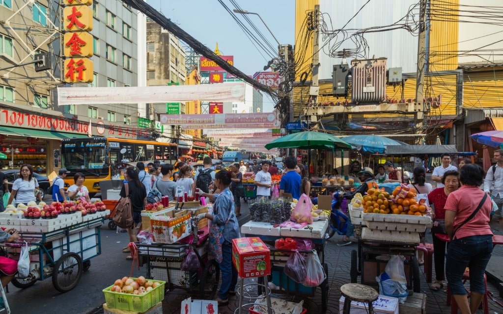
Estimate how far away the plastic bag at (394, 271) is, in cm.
398.4
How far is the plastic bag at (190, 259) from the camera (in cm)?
409.0
